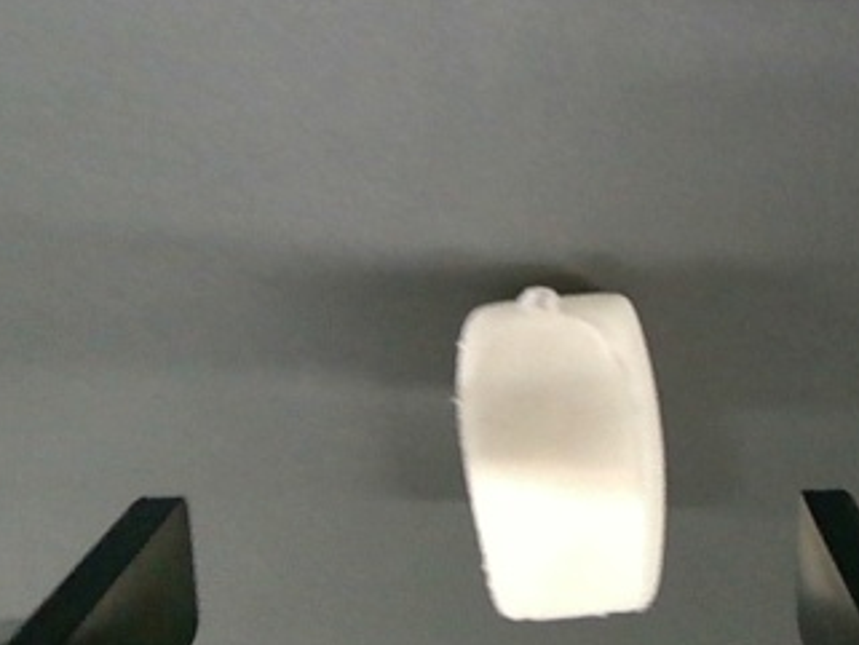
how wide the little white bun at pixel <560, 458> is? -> 3.9cm.
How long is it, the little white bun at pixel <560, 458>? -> 6.6cm.
